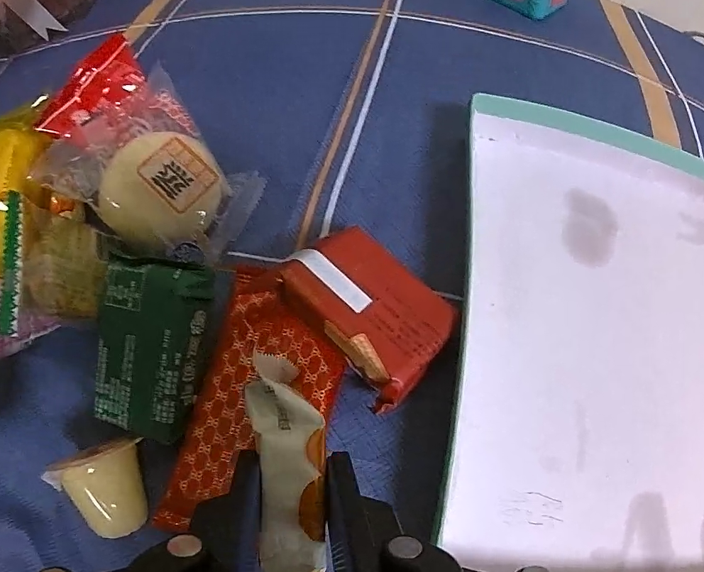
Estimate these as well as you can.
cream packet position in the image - [288, 487]
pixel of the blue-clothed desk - [316, 62]
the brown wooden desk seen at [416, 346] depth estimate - no brown wooden desk visible
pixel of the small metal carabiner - small metal carabiner not found
